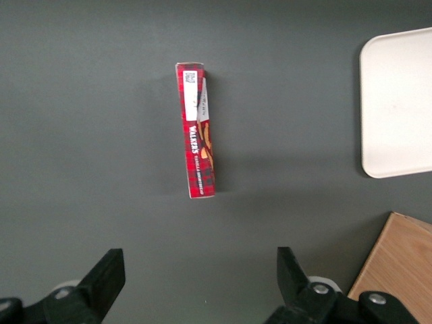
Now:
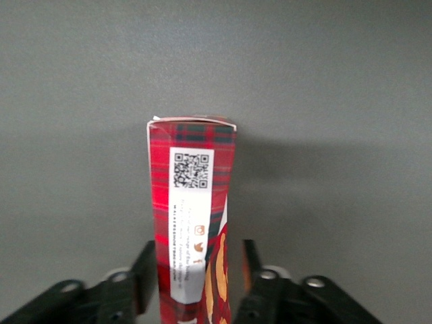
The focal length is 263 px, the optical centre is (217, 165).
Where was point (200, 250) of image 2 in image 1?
[194, 102]
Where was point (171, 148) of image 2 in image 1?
[183, 71]
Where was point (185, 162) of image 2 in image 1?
[188, 75]
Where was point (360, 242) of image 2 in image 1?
[272, 125]
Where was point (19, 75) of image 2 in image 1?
[112, 57]
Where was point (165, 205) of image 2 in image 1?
[182, 89]
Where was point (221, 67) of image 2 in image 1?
[200, 47]
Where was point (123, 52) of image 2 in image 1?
[157, 44]
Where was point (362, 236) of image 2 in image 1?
[272, 122]
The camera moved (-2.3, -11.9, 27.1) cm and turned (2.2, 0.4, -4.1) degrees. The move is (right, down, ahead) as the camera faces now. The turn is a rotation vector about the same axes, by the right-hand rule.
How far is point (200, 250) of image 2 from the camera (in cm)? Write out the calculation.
Same point in image 1: (194, 102)
Lens distortion: small
Without the rotation = (194, 102) rotated by (-2.2, -0.4, 4.1) degrees = (197, 111)
Shift in y = 111 - 250 = -139 px
Pixels from centre = 111 - 165 = -54 px
Depth = (focal length * move down - pixels from centre * move ahead) / shift = (263 * (-11.9) - (-54) * 27.1) / (-139) = (-3129.7 - (-1463.4)) / (-139) = -1666.3 / (-139) = 12.0 cm
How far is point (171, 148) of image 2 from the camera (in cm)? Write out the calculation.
Same point in image 1: (183, 71)
Lens distortion: small
Without the rotation = (183, 71) rotated by (-2.2, -0.4, 4.1) degrees = (188, 80)
Shift in y = 80 - 148 = -68 px
Pixels from centre = 80 - 165 = -85 px
Depth = (focal length * move down - pixels from centre * move ahead) / shift = (263 * (-11.9) - (-85) * 27.1) / (-68) = (-3129.7 - (-2303.5)) / (-68) = -826.2 / (-68) = 12.2 cm
